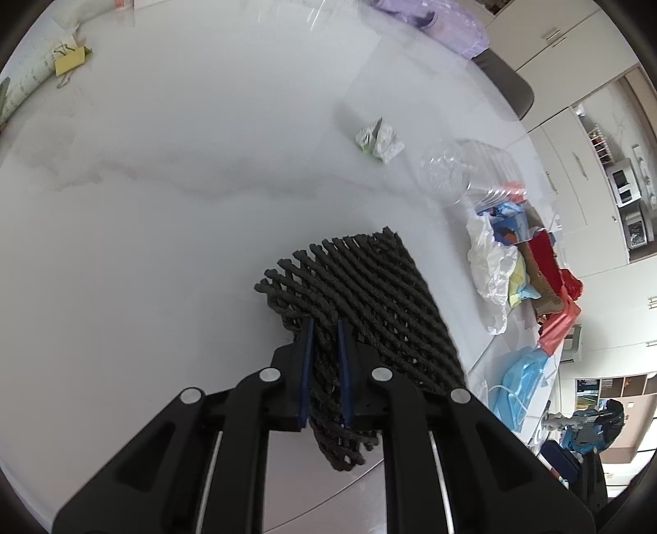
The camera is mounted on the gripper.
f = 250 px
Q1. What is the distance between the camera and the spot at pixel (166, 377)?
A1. ~11.8 cm

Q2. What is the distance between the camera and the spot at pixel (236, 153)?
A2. ~16.1 cm

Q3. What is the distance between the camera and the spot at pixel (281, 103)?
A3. ~18.4 cm

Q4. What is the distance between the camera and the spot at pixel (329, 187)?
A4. ~17.9 cm

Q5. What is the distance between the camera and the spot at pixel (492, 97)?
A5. ~40.1 cm

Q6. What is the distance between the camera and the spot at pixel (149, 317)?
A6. ~12.2 cm

